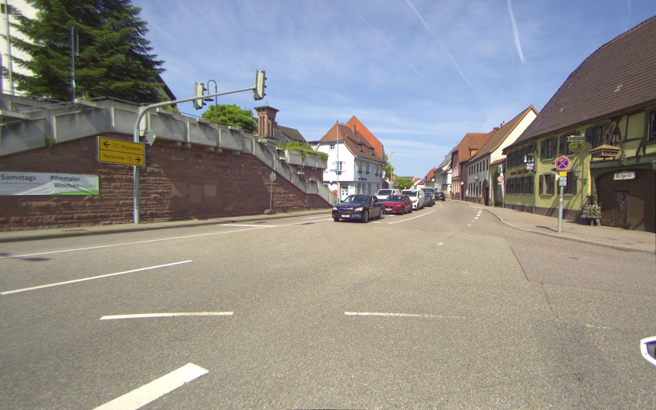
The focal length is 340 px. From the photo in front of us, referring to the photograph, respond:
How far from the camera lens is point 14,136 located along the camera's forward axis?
11.9 meters

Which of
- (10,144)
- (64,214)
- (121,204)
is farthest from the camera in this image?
(121,204)

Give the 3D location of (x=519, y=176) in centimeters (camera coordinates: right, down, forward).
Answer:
(1708, -266, 3040)

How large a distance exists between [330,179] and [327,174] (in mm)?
847

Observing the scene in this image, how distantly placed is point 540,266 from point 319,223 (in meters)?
9.39

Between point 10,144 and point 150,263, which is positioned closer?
point 150,263

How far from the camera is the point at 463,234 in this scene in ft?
43.2

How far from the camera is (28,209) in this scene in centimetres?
1239

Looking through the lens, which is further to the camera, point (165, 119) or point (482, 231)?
point (165, 119)

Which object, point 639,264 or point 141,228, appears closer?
point 639,264

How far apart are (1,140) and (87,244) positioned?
6409mm

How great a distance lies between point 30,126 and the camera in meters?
12.2

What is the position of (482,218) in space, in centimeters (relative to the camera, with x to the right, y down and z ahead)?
(968, 64, 2148)

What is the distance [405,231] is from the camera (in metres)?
13.4

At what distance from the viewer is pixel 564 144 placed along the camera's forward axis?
23.0m

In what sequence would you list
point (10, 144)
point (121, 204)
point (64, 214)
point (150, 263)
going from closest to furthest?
point (150, 263) < point (10, 144) < point (64, 214) < point (121, 204)

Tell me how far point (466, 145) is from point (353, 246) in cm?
6332

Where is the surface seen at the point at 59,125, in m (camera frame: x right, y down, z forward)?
(-10.48, -3.06, 13.02)

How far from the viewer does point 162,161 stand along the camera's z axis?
17.2 metres

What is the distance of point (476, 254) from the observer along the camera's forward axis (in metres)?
8.72

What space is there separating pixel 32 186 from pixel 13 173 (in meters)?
0.70

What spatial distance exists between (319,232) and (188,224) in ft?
22.6

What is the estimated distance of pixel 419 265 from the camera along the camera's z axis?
284 inches
